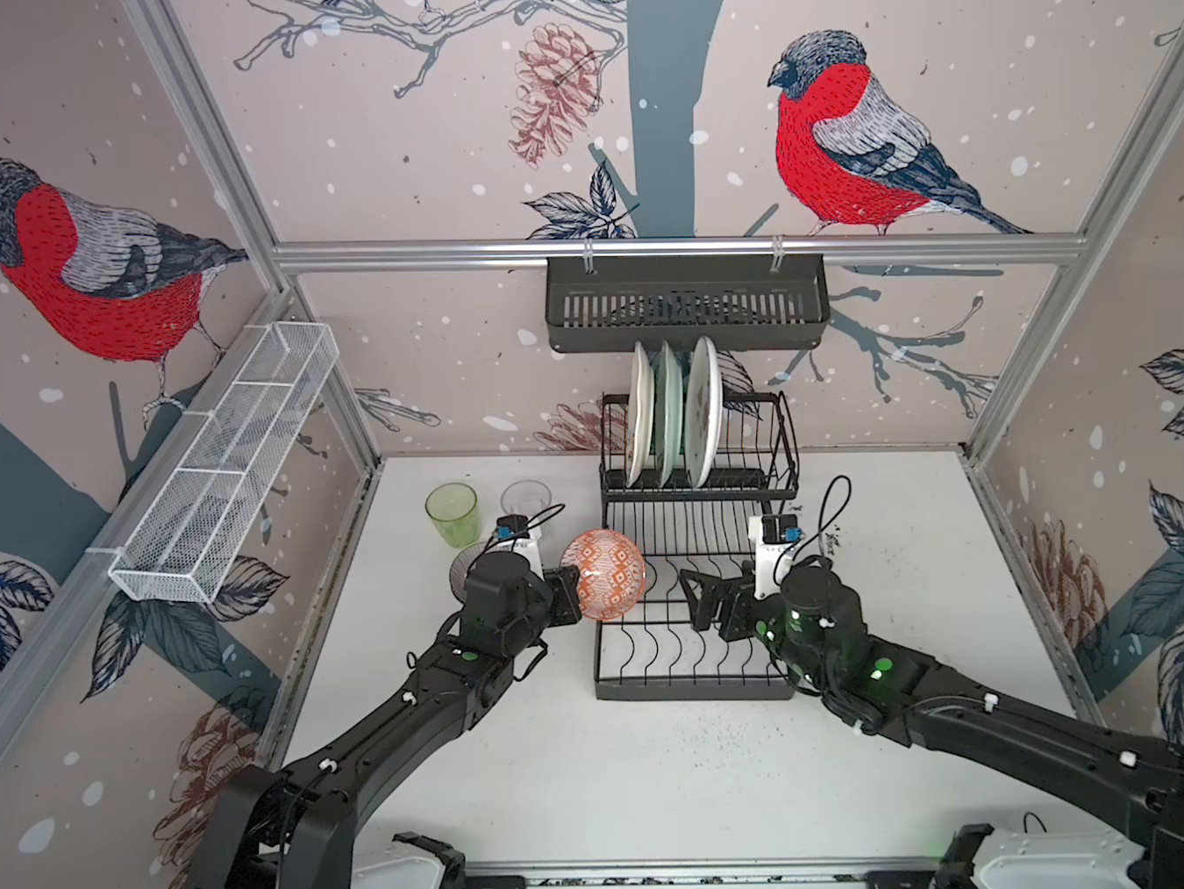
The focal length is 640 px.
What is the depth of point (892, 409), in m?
1.211
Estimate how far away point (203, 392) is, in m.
0.808
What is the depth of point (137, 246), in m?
0.729
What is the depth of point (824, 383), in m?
1.168
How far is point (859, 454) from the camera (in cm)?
125.5
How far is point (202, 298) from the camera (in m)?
0.832
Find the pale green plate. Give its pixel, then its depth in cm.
(668, 392), 77.9 cm
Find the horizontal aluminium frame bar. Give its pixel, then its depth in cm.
(287, 253), 94.4 cm
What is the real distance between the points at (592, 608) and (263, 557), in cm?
51.8
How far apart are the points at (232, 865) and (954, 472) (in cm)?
121.1
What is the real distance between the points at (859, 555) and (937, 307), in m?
0.427
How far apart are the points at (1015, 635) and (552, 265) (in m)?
0.900
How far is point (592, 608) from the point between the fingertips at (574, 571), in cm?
6.0
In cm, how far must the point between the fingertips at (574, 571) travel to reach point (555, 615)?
10.5
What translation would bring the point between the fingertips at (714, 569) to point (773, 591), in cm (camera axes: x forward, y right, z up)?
-8.9, 5.5, -1.6
